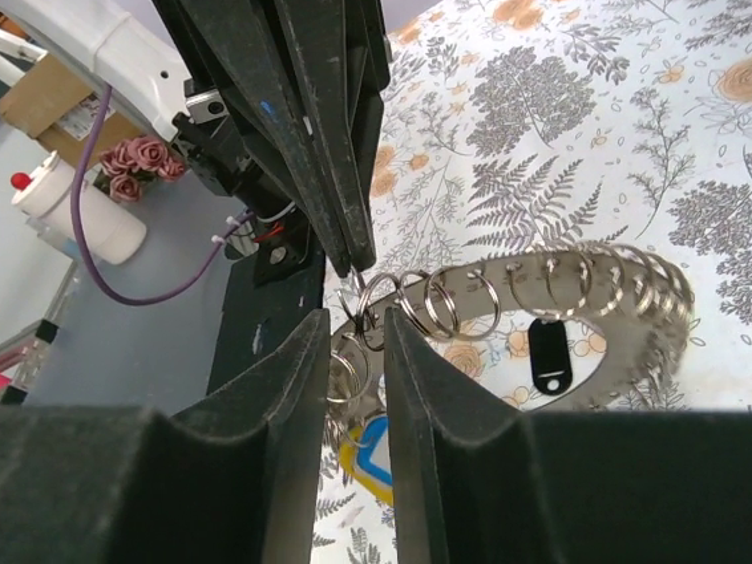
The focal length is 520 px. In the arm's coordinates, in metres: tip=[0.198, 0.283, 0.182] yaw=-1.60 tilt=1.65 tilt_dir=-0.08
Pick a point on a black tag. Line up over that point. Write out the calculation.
Black tag: pixel (548, 337)
Where the gripper would land: (554, 501)
Offset right in the image ≈ 0.020 m
Offset up in the image ≈ 0.084 m
Image right, in the arm's axes = (cos(yaw), sin(yaw)) = (cos(-1.60), sin(-1.60)) = (-0.029, -1.000)
Image up, in the arm's axes = (-sin(yaw), cos(yaw)) = (1.000, -0.029)
Move = offset right · image right + offset up · image up = 0.020 · (-0.029, -1.000) + 0.084 · (1.000, -0.029) = (0.083, -0.022) m
Goal = tip + move = (0.198, 0.283) + (0.083, -0.022) = (0.281, 0.261) m
Length of the move = √(0.083² + (-0.022)²) = 0.086 m
Lined up before the move (within 0.02 m)? 0.086 ≥ 0.02, so no
